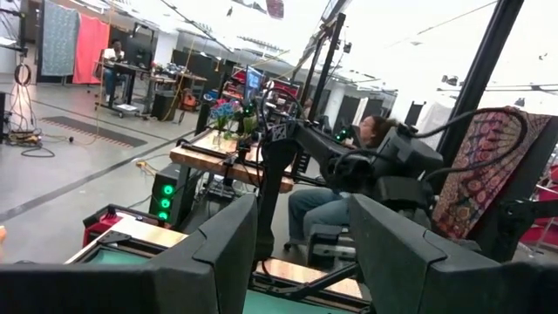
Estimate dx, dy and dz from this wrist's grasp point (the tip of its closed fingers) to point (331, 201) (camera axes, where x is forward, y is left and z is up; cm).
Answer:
(183.7, -34.0, -26.8)

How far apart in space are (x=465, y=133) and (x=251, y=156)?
1.44 m

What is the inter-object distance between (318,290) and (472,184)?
8.194ft

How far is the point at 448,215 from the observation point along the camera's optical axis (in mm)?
2819

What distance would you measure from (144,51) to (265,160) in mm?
5506

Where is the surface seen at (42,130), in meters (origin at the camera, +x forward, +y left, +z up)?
(3.689, 3.148, 0.382)

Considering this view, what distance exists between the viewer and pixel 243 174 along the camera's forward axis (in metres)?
1.76

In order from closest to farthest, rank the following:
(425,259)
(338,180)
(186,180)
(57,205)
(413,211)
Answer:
(425,259) → (413,211) → (338,180) → (186,180) → (57,205)

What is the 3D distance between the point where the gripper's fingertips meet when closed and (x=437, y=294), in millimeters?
57

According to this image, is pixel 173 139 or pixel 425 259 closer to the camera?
pixel 425 259

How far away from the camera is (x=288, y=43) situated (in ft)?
16.93

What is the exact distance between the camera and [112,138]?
13.484 ft

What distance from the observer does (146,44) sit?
5118 mm

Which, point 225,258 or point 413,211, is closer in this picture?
point 225,258

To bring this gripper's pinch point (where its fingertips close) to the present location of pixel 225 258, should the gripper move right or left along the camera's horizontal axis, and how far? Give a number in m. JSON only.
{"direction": "left", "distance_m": 0.022}

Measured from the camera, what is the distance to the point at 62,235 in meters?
2.02

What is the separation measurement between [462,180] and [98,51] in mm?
6025

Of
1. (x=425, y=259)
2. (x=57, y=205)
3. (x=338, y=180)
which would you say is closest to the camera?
(x=425, y=259)

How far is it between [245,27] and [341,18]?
3914 mm

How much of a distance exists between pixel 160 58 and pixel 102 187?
11.205 ft

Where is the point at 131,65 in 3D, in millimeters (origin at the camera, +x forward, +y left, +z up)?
(5145, 2742, 1713)

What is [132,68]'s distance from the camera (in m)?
5.13

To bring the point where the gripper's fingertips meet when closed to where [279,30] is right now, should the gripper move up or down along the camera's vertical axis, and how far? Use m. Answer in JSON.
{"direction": "up", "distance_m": 2.352}

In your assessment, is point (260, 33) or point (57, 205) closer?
point (57, 205)

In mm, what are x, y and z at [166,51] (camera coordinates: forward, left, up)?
(5330, 2175, 2053)

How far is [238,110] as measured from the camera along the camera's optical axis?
7.219 feet

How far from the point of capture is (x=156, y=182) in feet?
7.33
